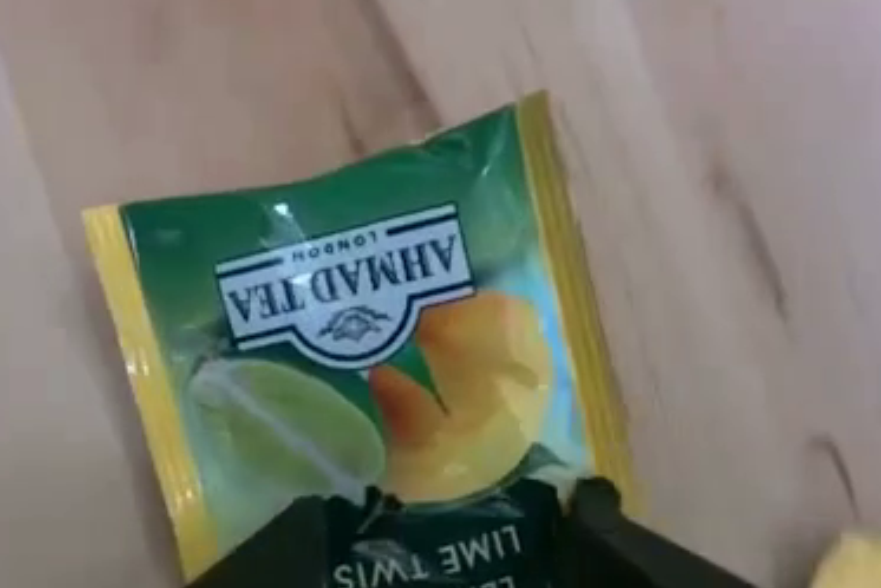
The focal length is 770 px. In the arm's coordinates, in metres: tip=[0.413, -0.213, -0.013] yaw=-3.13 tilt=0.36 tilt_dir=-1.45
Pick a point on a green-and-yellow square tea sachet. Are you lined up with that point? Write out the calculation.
Green-and-yellow square tea sachet: pixel (372, 438)
Where the gripper would land: (458, 537)
Gap right in the image ≈ -0.011 m
Gap up in the image ≈ 0.015 m
Image right, in the arm's axes = (cos(yaw), sin(yaw)) = (cos(-3.13), sin(-3.13)) = (-1.000, -0.012)
Image up, in the arm's axes = (-sin(yaw), cos(yaw)) = (0.012, -1.000)
Move = gap right × image right + gap up × image up = -0.011 × (-1.000, -0.012) + 0.015 × (0.012, -1.000) = (0.011, -0.015) m
Target = tip + move = (0.413, -0.213) + (0.011, -0.015) = (0.424, -0.228) m
Length of the move = √(0.011² + (-0.015)²) = 0.019 m
Lined up (within 0.02 m)? 0.019 < 0.02, so yes
